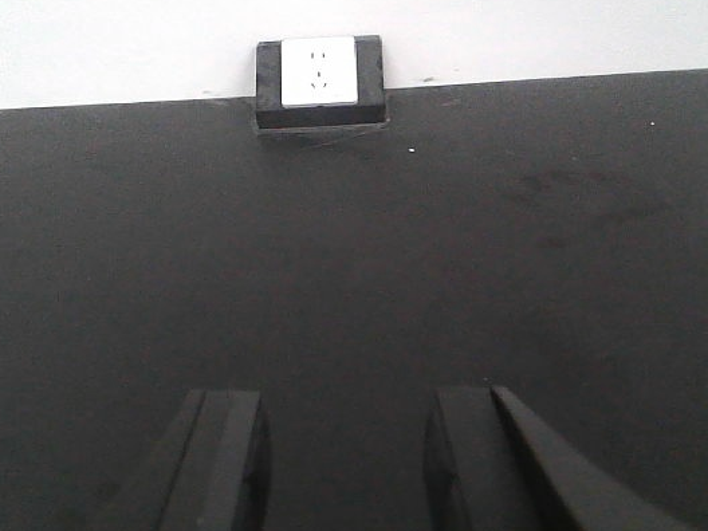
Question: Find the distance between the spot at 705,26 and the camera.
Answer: Somewhere near 77.0 centimetres.

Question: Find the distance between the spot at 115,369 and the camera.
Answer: Somewhere near 47.5 centimetres.

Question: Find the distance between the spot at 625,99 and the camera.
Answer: Somewhere near 75.2 centimetres.

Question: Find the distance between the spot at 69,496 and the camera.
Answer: Somewhere near 39.8 centimetres.

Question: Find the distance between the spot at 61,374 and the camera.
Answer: Somewhere near 47.4 centimetres.

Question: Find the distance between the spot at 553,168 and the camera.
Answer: Somewhere near 65.2 centimetres.

